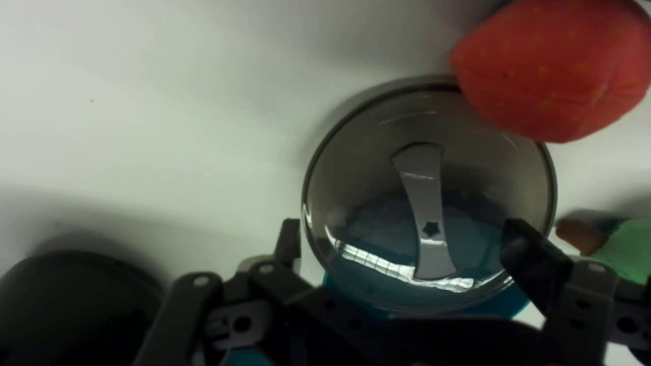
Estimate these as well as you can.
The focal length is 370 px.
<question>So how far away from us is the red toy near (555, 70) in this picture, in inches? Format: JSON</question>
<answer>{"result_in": 4}</answer>
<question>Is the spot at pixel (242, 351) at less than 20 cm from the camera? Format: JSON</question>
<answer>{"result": false}</answer>
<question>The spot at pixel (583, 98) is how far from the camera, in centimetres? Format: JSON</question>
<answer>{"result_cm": 10}</answer>
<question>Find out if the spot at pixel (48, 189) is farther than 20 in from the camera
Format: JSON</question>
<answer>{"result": false}</answer>
